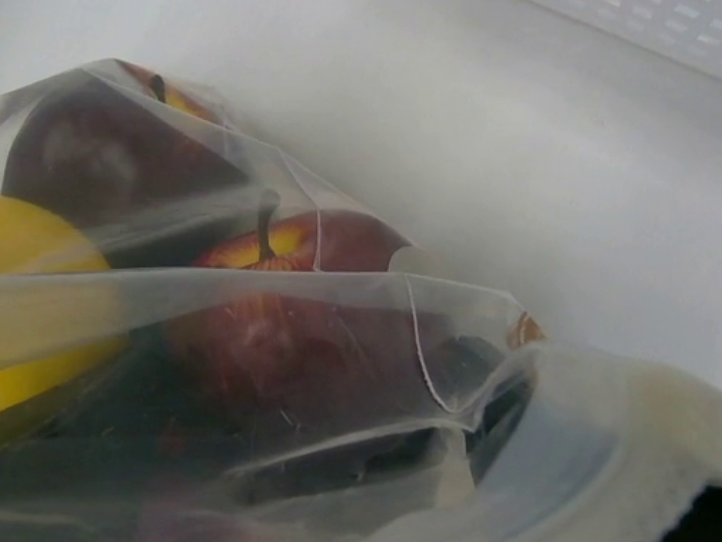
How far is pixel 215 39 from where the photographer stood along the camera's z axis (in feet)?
0.787

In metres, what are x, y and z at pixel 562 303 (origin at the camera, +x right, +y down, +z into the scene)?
(0.071, 0.012, 0.201)

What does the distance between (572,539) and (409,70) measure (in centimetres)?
19.3

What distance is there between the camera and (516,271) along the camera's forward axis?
205mm

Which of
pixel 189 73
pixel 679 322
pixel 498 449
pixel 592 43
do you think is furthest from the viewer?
pixel 189 73

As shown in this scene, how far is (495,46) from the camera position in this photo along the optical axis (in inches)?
8.67

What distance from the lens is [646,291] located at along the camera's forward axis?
0.197 metres

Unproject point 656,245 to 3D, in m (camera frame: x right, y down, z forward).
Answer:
(0.102, -0.009, 0.200)

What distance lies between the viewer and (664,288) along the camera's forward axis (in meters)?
0.197

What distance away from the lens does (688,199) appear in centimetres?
20.1

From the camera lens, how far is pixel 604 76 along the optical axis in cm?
21.2

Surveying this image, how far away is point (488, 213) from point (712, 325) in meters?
0.083

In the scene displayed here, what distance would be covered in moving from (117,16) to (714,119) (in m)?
0.249

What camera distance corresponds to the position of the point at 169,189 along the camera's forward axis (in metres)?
0.184

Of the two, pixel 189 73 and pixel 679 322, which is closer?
pixel 679 322

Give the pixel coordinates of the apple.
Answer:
(298,283)

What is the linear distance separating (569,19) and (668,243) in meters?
0.092

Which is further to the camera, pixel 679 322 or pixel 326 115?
pixel 326 115
